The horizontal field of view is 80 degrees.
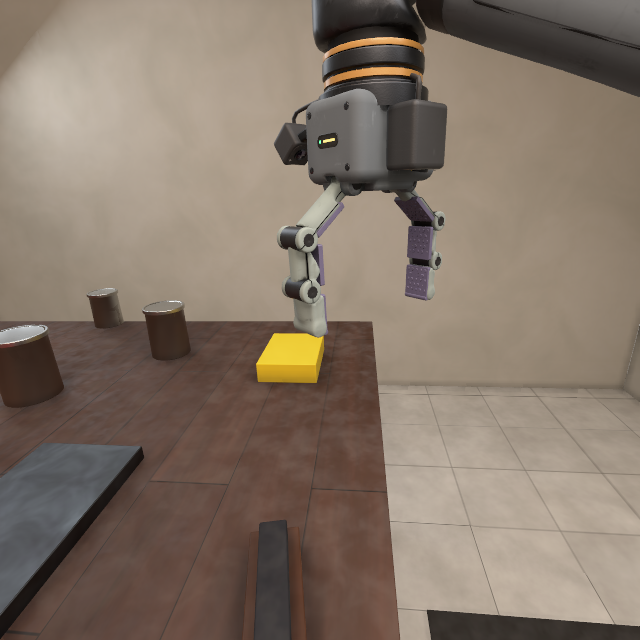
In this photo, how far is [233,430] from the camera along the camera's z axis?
2.188ft

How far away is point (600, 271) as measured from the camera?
196.3 cm

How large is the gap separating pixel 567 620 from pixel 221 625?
1157 mm

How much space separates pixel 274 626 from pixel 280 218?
6.250 feet

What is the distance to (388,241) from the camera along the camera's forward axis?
79.51 inches

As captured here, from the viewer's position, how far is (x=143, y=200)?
2.077 metres

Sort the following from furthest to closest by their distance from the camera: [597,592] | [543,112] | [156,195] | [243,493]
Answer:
[156,195] → [543,112] → [597,592] → [243,493]

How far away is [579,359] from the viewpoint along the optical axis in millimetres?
2130

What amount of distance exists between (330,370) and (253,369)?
0.594 ft

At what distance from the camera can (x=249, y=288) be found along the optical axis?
86.03 inches

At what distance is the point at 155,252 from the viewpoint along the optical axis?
2.169 m

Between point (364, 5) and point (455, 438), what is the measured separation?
1863 mm

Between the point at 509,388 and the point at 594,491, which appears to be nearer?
the point at 594,491

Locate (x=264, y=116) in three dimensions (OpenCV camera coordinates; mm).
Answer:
(-275, -1007, 1879)

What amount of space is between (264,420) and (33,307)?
7.846 feet

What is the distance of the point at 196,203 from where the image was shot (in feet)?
6.739

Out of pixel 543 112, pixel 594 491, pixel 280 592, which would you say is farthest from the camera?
pixel 543 112

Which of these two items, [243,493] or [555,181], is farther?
[555,181]

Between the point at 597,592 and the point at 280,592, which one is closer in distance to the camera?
the point at 280,592

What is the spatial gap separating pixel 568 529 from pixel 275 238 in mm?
1779

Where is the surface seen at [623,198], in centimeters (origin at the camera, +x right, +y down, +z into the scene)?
(147.2, -58.9, 184.1)

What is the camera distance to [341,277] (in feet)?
6.922

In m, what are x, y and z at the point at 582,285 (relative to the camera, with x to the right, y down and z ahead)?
(1.379, -0.181, 1.995)
